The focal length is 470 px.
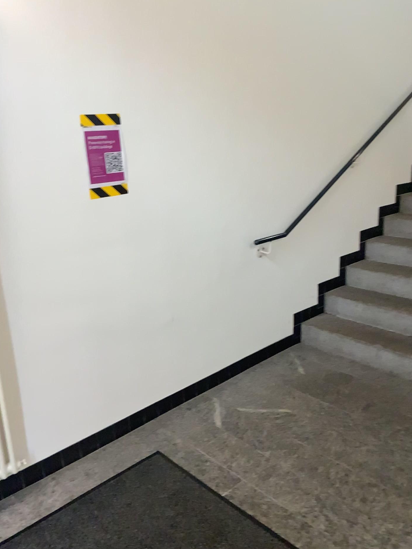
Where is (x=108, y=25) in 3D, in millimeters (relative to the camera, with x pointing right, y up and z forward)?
(-433, 1109, 2079)

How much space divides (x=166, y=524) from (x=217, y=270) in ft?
4.60

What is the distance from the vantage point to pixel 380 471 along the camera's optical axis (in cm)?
218

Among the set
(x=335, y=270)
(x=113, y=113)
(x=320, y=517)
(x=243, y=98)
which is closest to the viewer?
(x=320, y=517)

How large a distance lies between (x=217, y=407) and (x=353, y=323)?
1278 millimetres

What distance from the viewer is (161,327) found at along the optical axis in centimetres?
262

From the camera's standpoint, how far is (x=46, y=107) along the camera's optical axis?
1954 mm

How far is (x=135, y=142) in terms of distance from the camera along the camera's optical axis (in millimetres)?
2282

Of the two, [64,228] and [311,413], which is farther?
[311,413]

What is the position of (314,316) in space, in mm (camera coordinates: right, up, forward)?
(820, -321, 3574)

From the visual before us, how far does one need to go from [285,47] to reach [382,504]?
8.40 ft

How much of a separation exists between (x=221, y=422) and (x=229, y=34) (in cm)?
215

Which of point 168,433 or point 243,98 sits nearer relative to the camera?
point 168,433

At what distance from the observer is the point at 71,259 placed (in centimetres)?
216

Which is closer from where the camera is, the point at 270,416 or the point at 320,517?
the point at 320,517

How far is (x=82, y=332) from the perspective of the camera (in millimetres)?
2272

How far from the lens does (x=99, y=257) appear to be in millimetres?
2264

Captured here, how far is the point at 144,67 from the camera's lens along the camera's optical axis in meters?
2.24

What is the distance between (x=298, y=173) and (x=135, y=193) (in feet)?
4.47

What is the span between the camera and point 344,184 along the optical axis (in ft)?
12.0

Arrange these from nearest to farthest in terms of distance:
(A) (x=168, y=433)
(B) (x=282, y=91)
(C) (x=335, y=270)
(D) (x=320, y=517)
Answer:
(D) (x=320, y=517), (A) (x=168, y=433), (B) (x=282, y=91), (C) (x=335, y=270)

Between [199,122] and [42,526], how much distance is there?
2051 mm

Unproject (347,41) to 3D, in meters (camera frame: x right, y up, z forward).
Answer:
(1.01, 1.67, 3.34)
